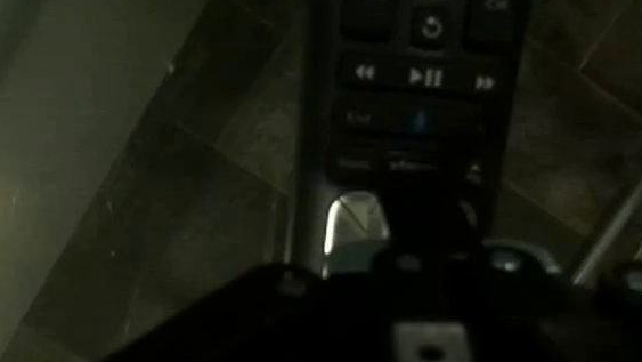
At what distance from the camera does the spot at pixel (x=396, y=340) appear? around 10.2 cm
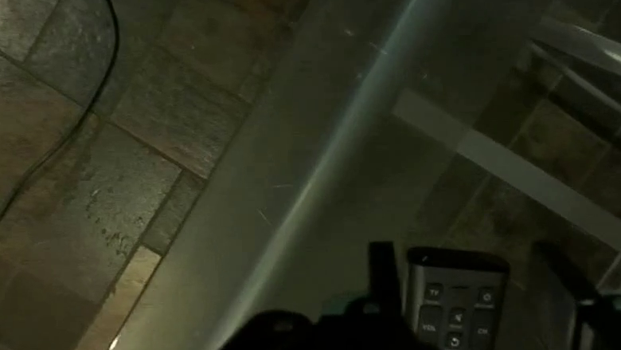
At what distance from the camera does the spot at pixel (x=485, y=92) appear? around 30.1 cm
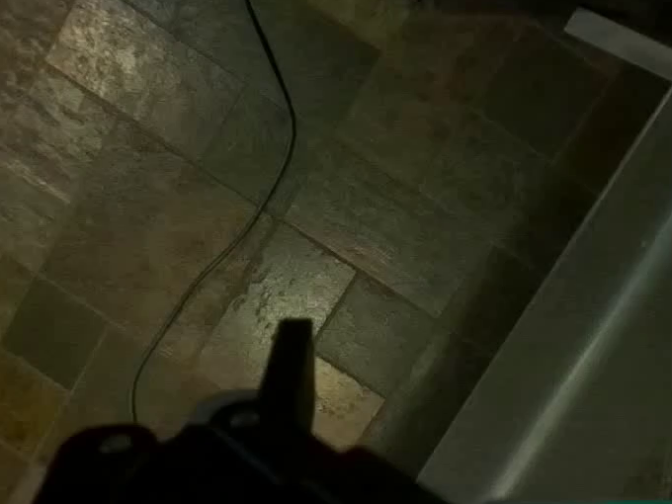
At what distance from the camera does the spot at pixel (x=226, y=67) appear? around 115.6 cm
